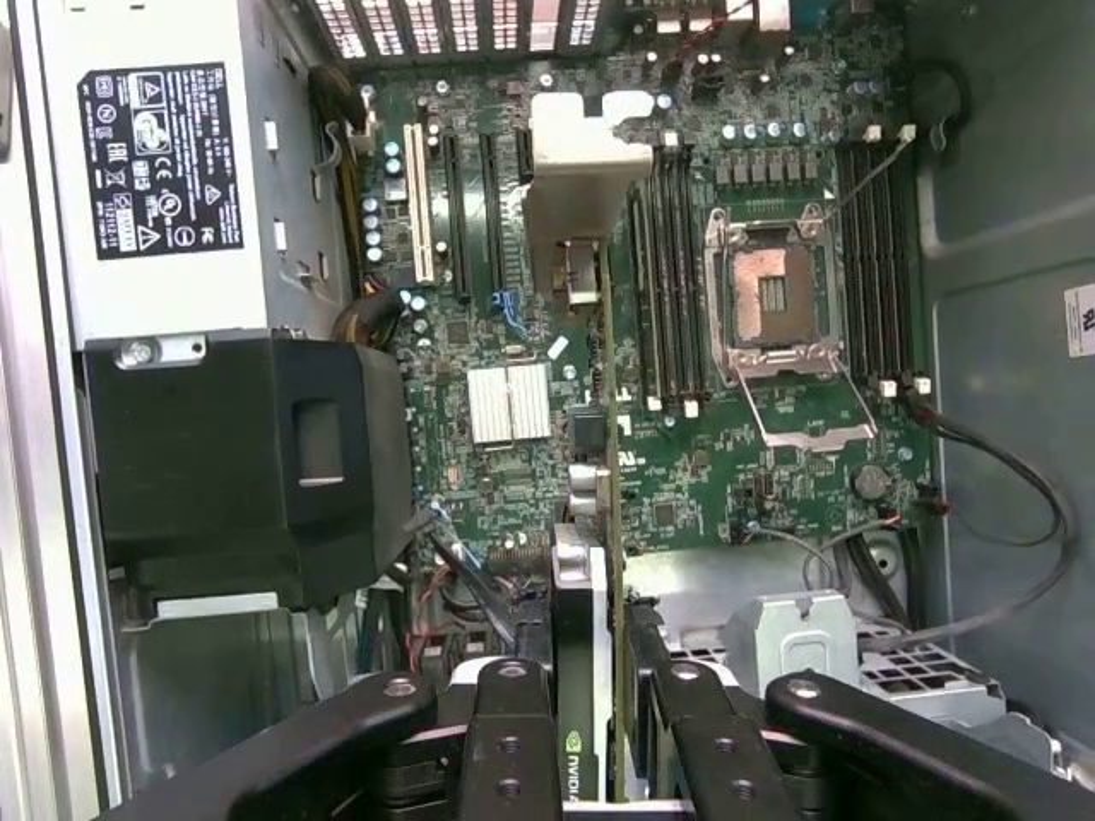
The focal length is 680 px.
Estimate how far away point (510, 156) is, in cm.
38.0
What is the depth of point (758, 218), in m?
0.387
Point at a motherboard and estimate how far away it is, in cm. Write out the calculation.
Pixel: (762, 247)
Endpoints: (625, 37), (666, 549)
Span in the image = √((666 − 625)² + (549 − 37)²) = 514 px
Physical span ≈ 29.4 cm
Depth = focal length × physical span / span in the image = 680 × 29.4 / 514 = 38.9 cm
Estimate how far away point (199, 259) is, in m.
0.233
